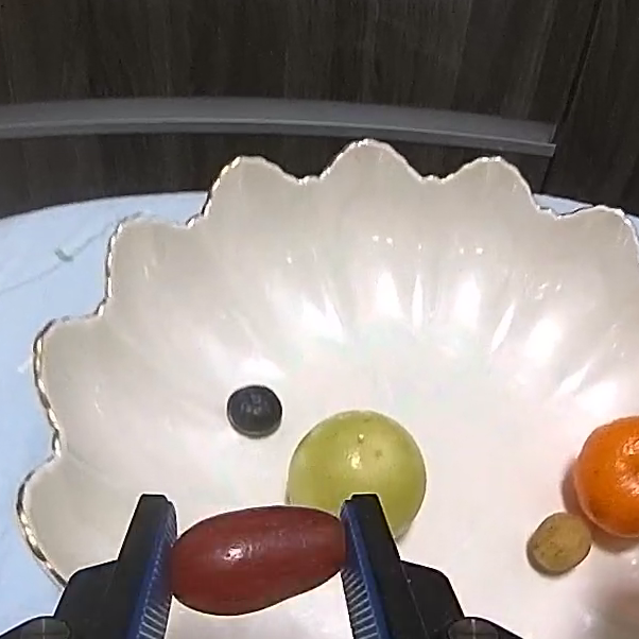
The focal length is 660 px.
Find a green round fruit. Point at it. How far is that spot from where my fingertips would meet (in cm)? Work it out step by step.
Where the fingertips would meet: at (257, 519), depth ~ 13.1 cm
Green round fruit: at (356, 471), depth ~ 20.6 cm
Ahead = object depth - fingertip depth = 20.6 - 13.1 = 7.5 cm
Right of the fingertips ~ 3.1 cm
Down from the fingertips ~ 0.4 cm
Distance = sqrt(ahead**2 + right**2 + down**2) = sqrt(7.5**2 + 3.1**2 + 0.4**2) = 8.1 cm
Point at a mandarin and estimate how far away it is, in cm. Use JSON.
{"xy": [632, 477], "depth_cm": 21.2}
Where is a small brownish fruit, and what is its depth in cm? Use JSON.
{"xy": [559, 542], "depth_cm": 21.1}
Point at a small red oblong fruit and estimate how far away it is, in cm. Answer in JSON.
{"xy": [257, 562], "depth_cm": 10.7}
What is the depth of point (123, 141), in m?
0.582
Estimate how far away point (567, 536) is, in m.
0.212
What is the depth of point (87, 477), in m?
0.201
